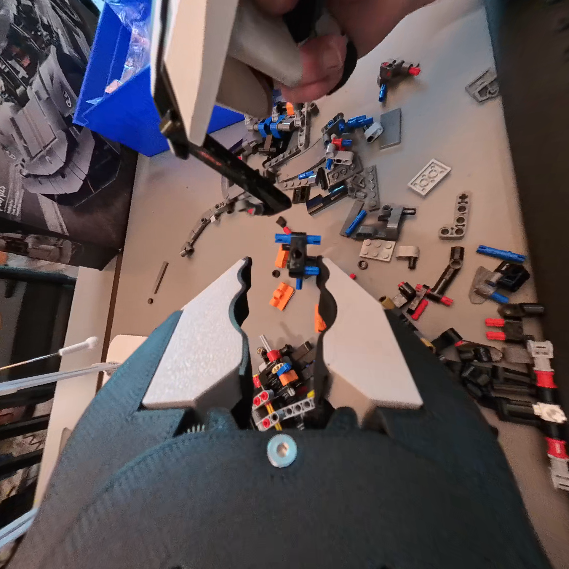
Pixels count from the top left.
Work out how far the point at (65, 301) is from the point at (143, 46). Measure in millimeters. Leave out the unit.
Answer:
1086
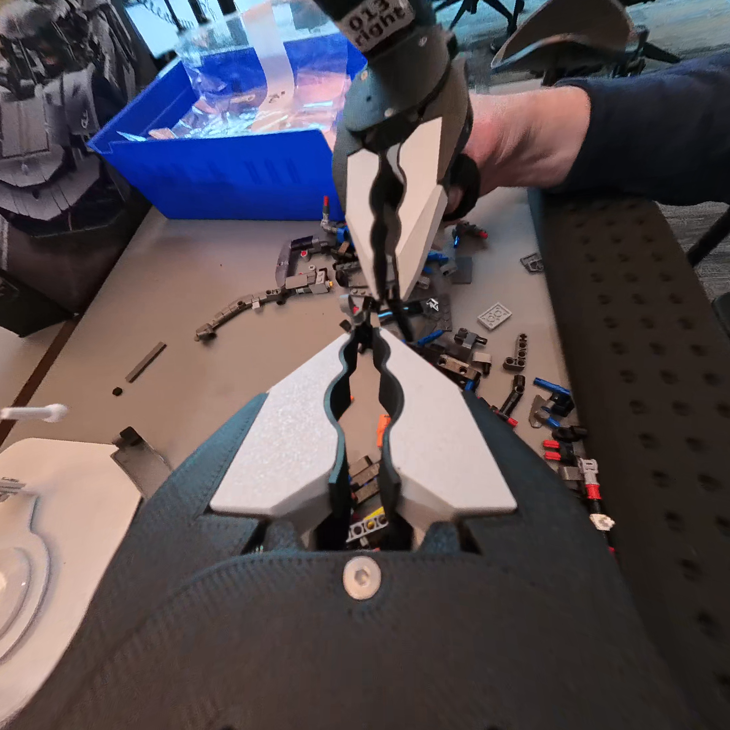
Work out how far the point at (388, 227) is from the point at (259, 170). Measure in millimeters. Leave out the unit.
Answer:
205
